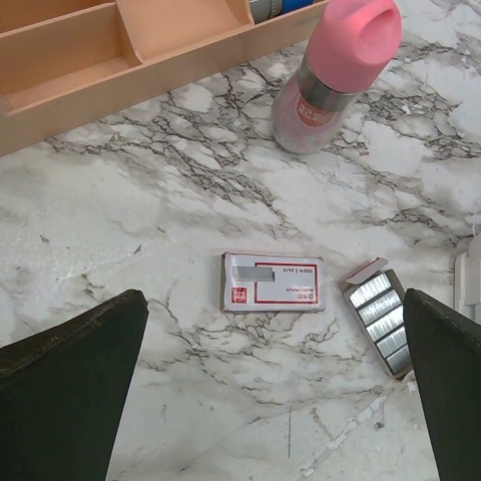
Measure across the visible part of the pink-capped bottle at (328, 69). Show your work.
Real size ≈ 3.8 cm
Edge pixels: (304, 56), (366, 90)
Apparent size = √((366 − 304)² + (90 − 56)²) = 71 px
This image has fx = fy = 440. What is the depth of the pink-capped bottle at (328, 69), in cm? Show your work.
Depth = focal length × real size ÷ apparent size = 440 × 3.8 ÷ 71 = 23.5 cm
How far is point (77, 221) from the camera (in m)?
0.275
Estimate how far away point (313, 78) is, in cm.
24.1
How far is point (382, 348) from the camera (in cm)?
31.2
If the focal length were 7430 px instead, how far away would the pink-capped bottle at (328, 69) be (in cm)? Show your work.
Depth = focal length × real size ÷ apparent size = 7430 × 3.8 ÷ 71 = 397.7 cm
